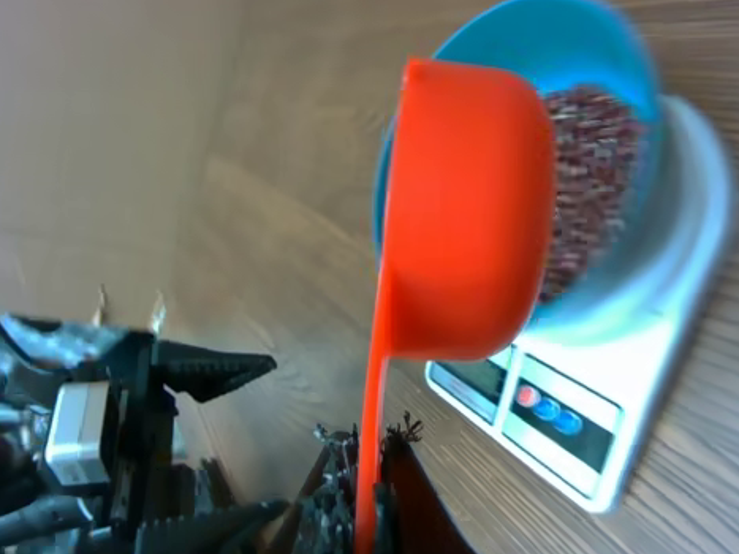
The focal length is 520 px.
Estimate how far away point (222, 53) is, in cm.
89.1
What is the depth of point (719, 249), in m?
0.24
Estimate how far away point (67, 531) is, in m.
0.31
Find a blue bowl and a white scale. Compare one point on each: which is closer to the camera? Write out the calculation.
Blue bowl: at (554, 37), depth ≈ 25.4 cm
White scale: at (562, 394), depth ≈ 28.2 cm
Compare the depths: 25.4 < 28.2
Closer: blue bowl
